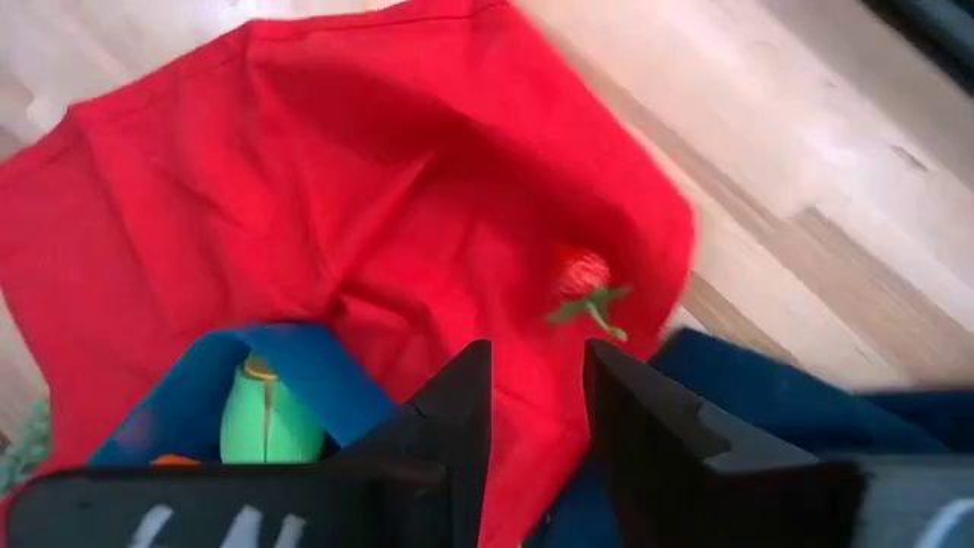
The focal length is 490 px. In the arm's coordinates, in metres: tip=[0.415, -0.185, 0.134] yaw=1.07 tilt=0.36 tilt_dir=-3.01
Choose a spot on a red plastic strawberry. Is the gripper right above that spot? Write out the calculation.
Red plastic strawberry: pixel (586, 294)
Where the gripper would land: (575, 302)
Offset right in the image: about 0.005 m
Offset up in the image: about 0.004 m
Image right, in the arm's axes = (cos(yaw), sin(yaw)) = (cos(1.07), sin(1.07)) = (0.480, 0.877)
Image up, in the arm's axes = (-sin(yaw), cos(yaw)) = (-0.877, 0.480)
Move = offset right * image right + offset up * image up = 0.005 * (0.480, 0.877) + 0.004 * (-0.877, 0.480) = (-0.001, 0.006) m
New position = tip + move = (0.415, -0.185) + (-0.001, 0.006) = (0.414, -0.179) m
Length of the move = sqrt((-0.001)^2 + 0.006^2) = 0.006 m
Lined up (within 0.02 m)? 0.006 < 0.02, so yes
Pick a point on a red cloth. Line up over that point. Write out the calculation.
Red cloth: pixel (343, 174)
Where the gripper would land: (575, 302)
Offset right in the image: about -0.117 m
Offset up in the image: about 0.059 m
Image right, in the arm's axes = (cos(yaw), sin(yaw)) = (cos(1.07), sin(1.07)) = (0.480, 0.877)
Image up, in the arm's axes = (-sin(yaw), cos(yaw)) = (-0.877, 0.480)
Move = offset right * image right + offset up * image up = -0.117 * (0.480, 0.877) + 0.059 * (-0.877, 0.480) = (-0.108, -0.074) m
New position = tip + move = (0.415, -0.185) + (-0.108, -0.074) = (0.307, -0.259) m
Length of the move = sqrt((-0.108)^2 + (-0.074)^2) = 0.131 m
Lined up to begin with (within 0.02 m)? 0.131 >= 0.02, so no
